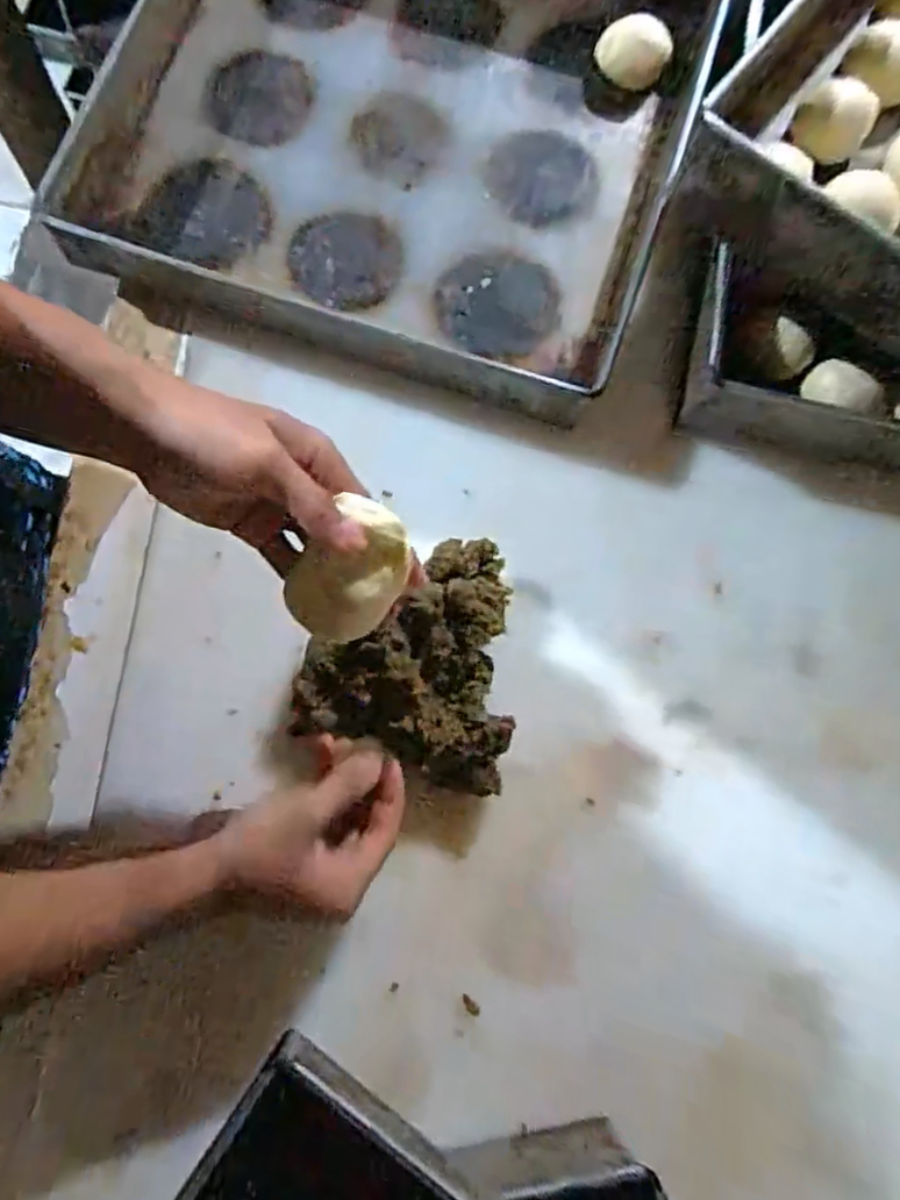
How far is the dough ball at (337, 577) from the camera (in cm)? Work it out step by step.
Endpoints: (391, 509), (309, 637)
Real size ≈ 7.7 cm
Size in the image = sqrt((391 - 309)^2 + (637 - 509)^2) = 152 px
Focal length ≈ 750 px
Depth = focal length * real size / size in the image = 750 * 7.7 / 152 = 38.0 cm
